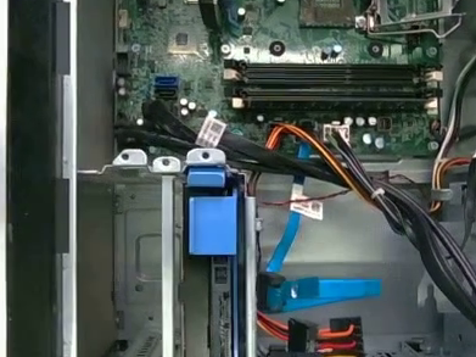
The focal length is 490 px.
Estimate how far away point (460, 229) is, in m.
0.32
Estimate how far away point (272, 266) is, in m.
0.31
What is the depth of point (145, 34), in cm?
35.9
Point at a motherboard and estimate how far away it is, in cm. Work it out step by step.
Pixel: (272, 7)
Opposite edges: (117, 24), (458, 24)
Size in the image = 458 − 117 = 341 px
Physical size ≈ 24.8 cm
Distance = focal length × physical size / size in the image = 490 × 24.8 / 341 = 35.6 cm
